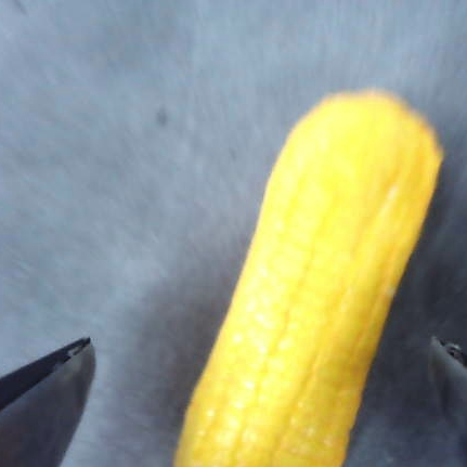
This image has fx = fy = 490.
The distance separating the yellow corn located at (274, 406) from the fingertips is 2.8 cm.
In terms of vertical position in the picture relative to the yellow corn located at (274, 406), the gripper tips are further up.
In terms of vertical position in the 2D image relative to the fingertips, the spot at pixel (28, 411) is further down.
